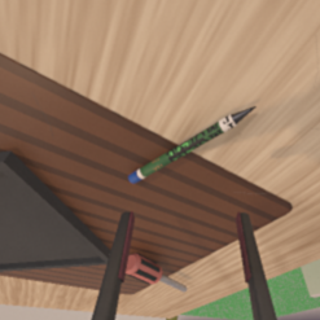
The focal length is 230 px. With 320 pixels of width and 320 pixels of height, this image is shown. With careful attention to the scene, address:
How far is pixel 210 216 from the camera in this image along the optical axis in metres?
0.203

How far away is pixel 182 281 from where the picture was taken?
0.346m

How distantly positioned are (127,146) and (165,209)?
0.245 ft

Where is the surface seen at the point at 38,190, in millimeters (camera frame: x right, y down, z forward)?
(-86, 24, 177)

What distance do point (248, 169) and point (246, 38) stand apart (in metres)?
0.086

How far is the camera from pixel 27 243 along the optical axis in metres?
0.255

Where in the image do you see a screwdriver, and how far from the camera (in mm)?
[149, 272], 264 mm

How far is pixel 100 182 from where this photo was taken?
0.178m

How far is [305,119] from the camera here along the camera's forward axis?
0.413ft

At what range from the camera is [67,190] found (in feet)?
0.621

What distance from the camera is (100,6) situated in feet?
0.332

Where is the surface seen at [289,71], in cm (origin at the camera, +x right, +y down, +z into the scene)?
(6.4, -4.2, 10.9)

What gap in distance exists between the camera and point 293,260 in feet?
0.885

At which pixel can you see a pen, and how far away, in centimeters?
(189, 144), 13.7 centimeters
